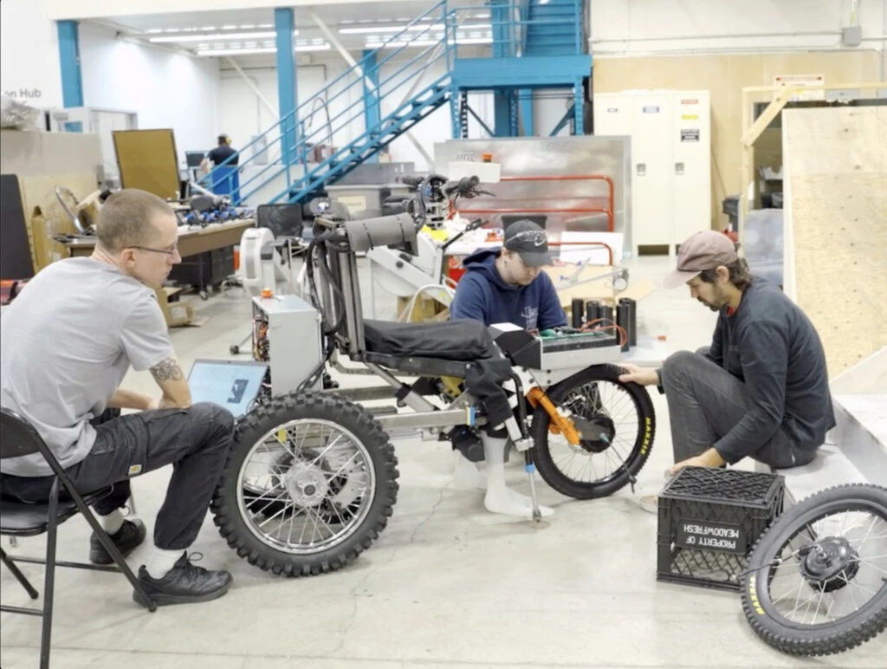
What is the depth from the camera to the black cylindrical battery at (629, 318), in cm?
650.4
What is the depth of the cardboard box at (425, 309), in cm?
701.6
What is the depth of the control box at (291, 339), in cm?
338.5
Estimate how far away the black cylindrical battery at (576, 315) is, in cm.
634.8
